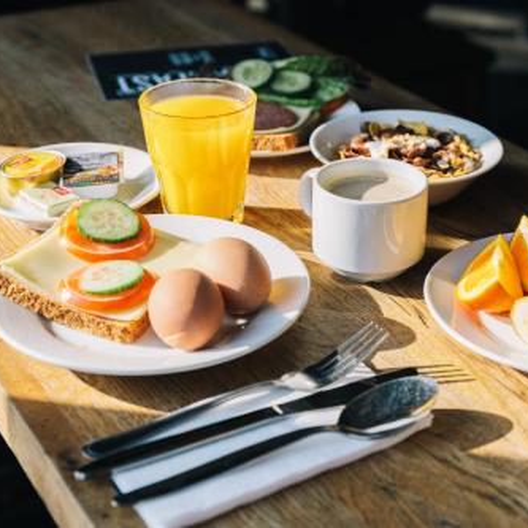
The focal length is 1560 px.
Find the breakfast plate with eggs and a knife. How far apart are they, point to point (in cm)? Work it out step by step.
Breakfast plate with eggs: at (145, 292), depth ≈ 93.2 cm
Knife: at (235, 422), depth ≈ 84.2 cm
Difference across the image ≈ 9.2 cm
Depth difference = 93.2 - 84.2 = 9.0 cm
Total distance = √(difference across the image² + depth difference²) = √(9.2² + 9.0²) = 12.9 cm
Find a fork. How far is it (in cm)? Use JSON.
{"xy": [289, 379], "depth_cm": 88.5}
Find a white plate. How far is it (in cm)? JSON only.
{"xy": [151, 344], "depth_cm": 90.8}
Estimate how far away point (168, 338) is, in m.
0.891
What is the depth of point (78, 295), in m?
0.922
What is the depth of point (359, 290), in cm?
100.6
